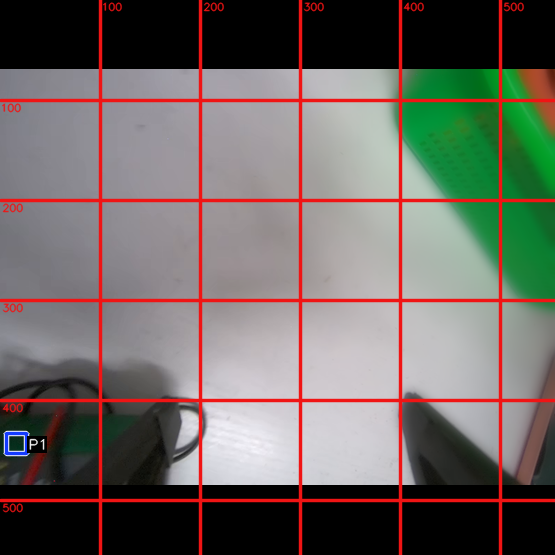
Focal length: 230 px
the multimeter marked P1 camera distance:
0.101 m
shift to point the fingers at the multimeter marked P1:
left by 0.119 m; down by 0.020 m
